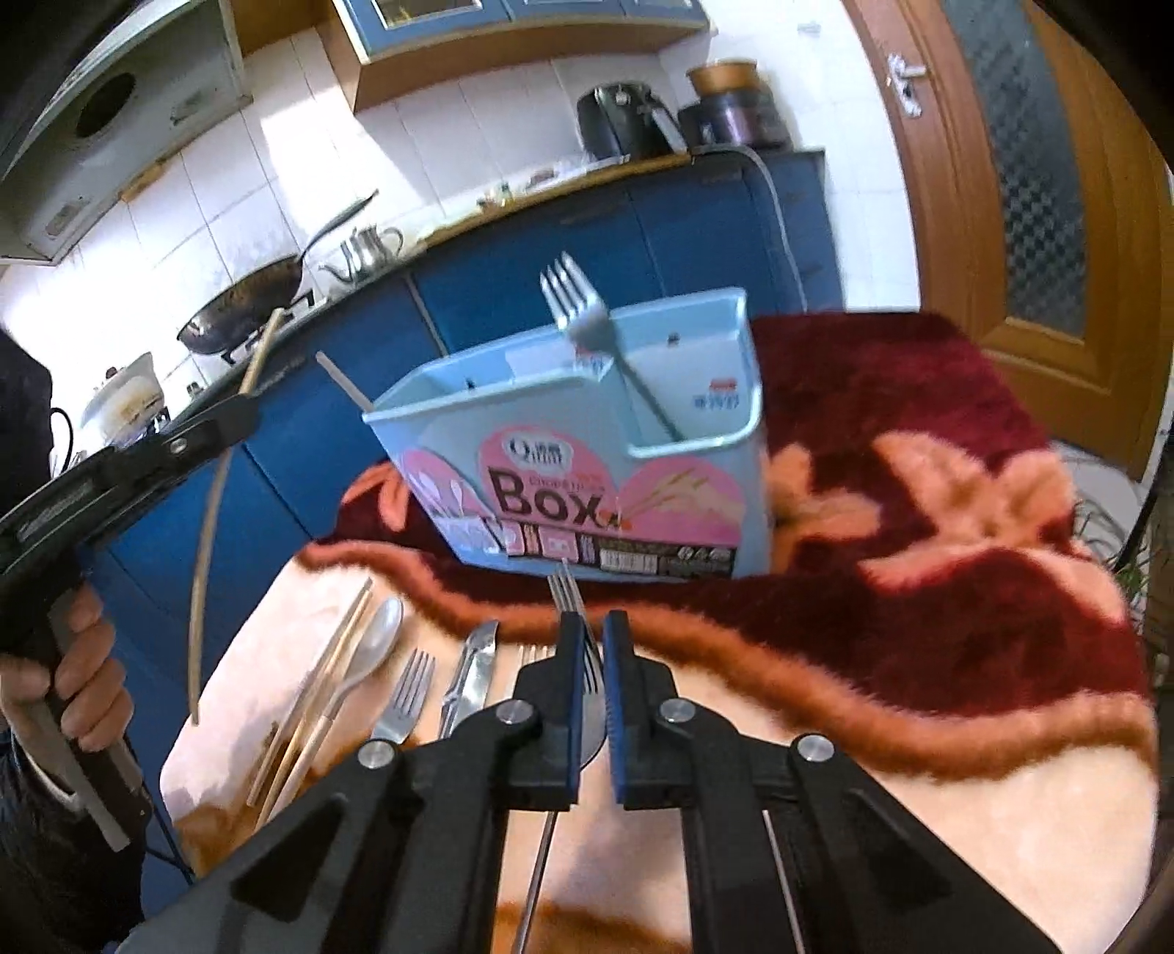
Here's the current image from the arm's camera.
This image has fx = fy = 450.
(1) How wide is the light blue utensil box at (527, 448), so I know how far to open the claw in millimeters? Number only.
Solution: 125
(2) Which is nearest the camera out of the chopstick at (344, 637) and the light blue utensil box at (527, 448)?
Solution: light blue utensil box
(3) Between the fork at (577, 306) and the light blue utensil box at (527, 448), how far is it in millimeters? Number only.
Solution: 75
